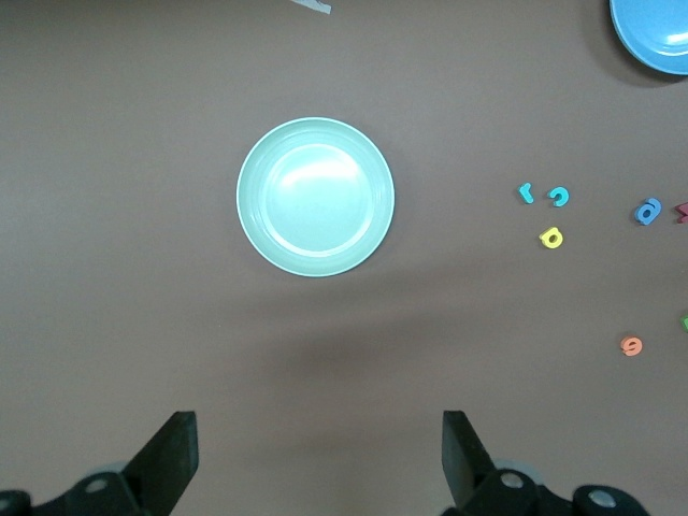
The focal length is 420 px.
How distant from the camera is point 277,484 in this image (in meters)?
0.61

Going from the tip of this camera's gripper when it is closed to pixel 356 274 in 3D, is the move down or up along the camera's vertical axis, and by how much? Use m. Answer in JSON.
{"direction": "up", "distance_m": 0.046}

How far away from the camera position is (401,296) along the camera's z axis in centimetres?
56.5

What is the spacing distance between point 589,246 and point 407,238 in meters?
0.25

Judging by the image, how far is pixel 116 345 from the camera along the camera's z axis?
0.57 meters

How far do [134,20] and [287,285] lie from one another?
38.1 centimetres

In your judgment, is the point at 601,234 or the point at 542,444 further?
the point at 542,444

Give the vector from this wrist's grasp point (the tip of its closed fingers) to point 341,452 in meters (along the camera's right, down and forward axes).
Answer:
(0.002, 0.211, 0.435)

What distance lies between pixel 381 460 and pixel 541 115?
0.52 m

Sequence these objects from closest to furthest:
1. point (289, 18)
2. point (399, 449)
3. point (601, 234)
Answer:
point (289, 18) < point (601, 234) < point (399, 449)

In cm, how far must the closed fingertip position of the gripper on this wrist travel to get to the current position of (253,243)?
39.0

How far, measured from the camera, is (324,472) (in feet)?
1.98

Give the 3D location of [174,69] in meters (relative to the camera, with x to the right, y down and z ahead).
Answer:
(-0.217, -0.244, 0.520)

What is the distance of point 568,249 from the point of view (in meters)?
0.56

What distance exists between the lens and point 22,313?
566 mm

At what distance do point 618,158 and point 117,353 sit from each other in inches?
28.51

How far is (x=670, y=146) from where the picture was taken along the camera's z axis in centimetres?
53.8

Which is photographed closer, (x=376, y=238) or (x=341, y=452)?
(x=376, y=238)

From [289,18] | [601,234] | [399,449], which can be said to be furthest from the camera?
[399,449]

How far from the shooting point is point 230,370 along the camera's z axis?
580mm

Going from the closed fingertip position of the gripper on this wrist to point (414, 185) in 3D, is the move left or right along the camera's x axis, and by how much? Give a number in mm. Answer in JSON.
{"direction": "right", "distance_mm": 98}

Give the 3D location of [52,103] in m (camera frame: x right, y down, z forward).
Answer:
(-0.376, -0.203, 0.526)

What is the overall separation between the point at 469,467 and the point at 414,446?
52.9cm

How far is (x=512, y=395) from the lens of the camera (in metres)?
0.59

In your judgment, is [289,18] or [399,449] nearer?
[289,18]

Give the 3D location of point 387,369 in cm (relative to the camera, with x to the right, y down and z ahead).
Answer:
(5.6, 14.8, 58.1)

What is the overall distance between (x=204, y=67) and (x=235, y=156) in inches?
4.55
